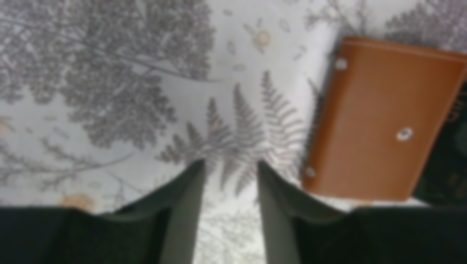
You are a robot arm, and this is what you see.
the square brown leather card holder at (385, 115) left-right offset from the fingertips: 0.097 metres right.
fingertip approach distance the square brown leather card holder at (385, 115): 0.022 metres.
